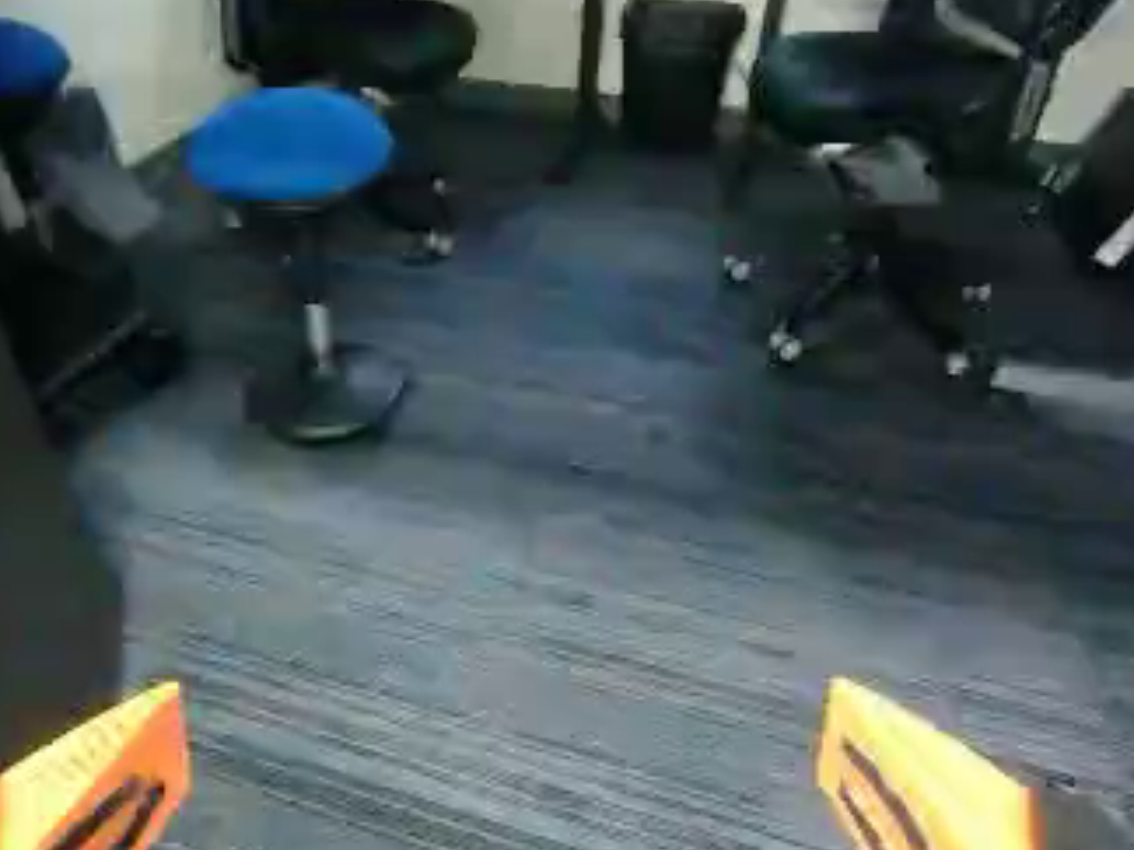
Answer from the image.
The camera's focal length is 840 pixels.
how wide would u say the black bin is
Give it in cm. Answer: Around 30 cm
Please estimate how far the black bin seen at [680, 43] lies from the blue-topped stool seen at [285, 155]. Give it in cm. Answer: Around 173 cm
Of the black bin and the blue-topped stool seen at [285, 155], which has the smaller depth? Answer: The blue-topped stool
